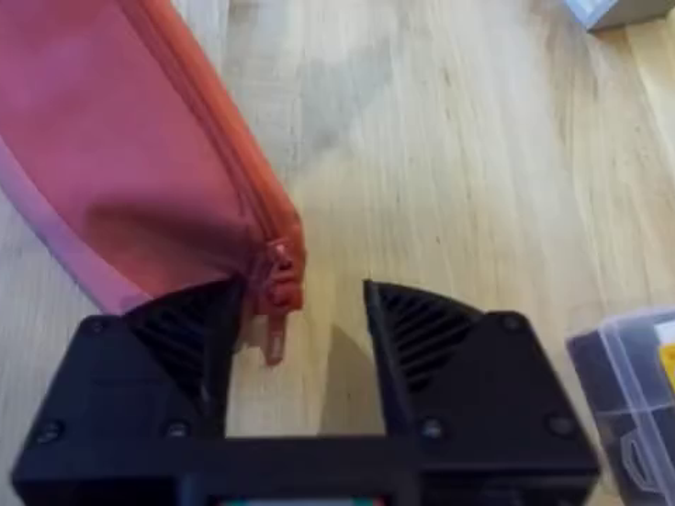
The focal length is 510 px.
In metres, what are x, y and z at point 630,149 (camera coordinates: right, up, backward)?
(0.207, 0.074, -0.380)

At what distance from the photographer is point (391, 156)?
305 millimetres

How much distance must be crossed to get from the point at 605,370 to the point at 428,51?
0.223 m

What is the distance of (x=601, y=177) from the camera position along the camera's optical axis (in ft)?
1.177

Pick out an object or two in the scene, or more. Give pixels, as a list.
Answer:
- bag (110, 156)

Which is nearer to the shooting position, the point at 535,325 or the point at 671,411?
the point at 671,411

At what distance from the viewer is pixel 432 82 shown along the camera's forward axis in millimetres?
340

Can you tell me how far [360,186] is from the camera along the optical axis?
29.0 centimetres

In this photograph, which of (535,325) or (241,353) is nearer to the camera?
(241,353)

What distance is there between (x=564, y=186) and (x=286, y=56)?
7.73 inches

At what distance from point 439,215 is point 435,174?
0.027 meters

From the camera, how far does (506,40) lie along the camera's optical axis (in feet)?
1.251

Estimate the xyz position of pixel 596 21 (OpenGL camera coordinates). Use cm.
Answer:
(19.9, 17.9, -40.9)

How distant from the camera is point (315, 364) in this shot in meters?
0.244

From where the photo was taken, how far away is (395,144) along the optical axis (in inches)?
12.21

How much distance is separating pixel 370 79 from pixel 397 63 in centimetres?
2.6

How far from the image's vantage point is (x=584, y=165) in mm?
358

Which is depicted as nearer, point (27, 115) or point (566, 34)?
point (27, 115)
